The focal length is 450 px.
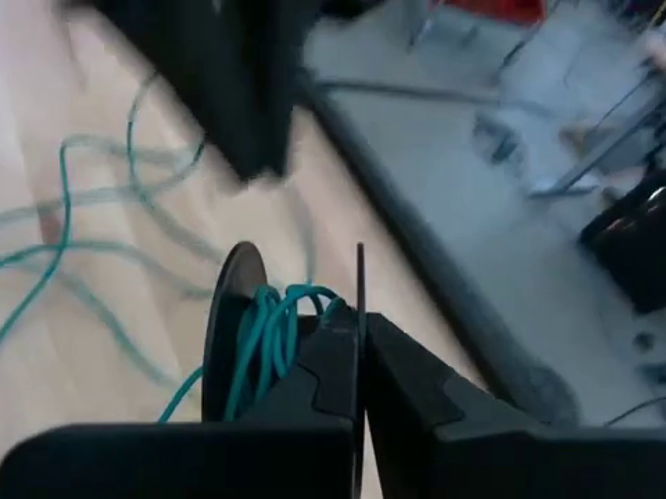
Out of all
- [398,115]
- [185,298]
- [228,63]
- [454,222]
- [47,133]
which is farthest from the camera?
[398,115]

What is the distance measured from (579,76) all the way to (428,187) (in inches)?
112.81

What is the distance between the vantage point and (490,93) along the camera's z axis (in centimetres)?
288.0

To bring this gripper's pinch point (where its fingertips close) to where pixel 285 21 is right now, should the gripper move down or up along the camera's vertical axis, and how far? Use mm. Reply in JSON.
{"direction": "up", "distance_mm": 95}

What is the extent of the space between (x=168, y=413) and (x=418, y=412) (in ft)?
0.567

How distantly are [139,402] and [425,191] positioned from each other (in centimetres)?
173.6

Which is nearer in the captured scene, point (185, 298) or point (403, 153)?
point (185, 298)

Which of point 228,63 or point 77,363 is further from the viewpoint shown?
point 77,363

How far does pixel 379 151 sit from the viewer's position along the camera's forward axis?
1.885m

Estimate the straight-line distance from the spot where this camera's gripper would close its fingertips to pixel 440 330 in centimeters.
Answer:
22.1

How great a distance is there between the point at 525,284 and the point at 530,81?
216.0 cm

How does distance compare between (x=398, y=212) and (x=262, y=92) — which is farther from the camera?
(x=398, y=212)

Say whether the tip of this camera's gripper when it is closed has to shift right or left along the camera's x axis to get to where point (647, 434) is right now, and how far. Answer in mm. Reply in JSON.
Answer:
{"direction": "right", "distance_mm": 19}

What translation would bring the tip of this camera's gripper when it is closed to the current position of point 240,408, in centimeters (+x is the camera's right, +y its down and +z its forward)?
(-3.0, 2.2, 0.4)

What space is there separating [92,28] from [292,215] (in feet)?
0.716

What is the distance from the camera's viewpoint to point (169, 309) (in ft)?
0.770

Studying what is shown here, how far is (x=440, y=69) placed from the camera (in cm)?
272.4

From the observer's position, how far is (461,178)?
205.1cm

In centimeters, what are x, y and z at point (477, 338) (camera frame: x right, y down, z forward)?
(9.8, 6.1, 30.7)

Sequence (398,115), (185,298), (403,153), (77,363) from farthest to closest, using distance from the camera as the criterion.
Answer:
(398,115) > (403,153) > (185,298) > (77,363)

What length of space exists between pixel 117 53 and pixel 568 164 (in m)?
2.884

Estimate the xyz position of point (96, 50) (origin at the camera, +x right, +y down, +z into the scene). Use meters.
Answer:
(-0.178, -0.150, 0.329)

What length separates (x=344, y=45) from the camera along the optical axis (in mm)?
2349

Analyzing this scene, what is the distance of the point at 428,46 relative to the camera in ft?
9.409

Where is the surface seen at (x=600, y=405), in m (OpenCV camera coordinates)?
(0.904, 0.529, 1.536)

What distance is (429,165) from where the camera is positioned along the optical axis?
6.541ft

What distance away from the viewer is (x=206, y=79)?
0.135 m
